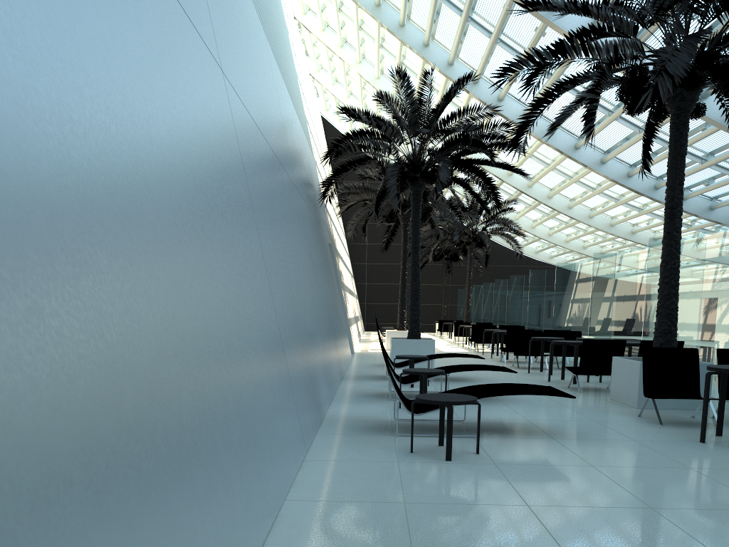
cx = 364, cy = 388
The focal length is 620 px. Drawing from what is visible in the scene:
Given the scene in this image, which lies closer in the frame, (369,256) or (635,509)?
(635,509)

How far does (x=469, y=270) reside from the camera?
27.4 meters

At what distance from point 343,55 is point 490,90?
853cm

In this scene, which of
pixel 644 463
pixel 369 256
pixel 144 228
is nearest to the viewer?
pixel 144 228

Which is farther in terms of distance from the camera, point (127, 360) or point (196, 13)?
point (196, 13)

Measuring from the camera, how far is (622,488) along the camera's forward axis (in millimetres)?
4570

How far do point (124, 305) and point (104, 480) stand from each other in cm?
68

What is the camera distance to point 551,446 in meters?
6.01

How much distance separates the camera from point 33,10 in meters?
1.89

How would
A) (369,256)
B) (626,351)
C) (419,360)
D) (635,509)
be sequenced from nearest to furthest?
(635,509)
(419,360)
(626,351)
(369,256)

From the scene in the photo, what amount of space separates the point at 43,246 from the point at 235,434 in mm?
1708

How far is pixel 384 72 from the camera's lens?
83.4 feet

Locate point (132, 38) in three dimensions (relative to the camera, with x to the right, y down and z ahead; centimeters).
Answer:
(-106, -159, 283)

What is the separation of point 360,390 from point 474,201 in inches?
729

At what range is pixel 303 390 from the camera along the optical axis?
6.11 m

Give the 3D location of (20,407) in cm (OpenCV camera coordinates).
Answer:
(-79, 4, 142)

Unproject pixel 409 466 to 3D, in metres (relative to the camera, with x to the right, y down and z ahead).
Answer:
(0.37, 0.64, 5.14)

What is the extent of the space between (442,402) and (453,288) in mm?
34495

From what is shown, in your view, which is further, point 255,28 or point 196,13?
point 255,28

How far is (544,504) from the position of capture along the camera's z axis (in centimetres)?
416

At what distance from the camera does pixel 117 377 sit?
77.1 inches

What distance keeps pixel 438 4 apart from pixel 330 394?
46.7 ft

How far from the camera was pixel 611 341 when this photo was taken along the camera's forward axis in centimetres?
1008
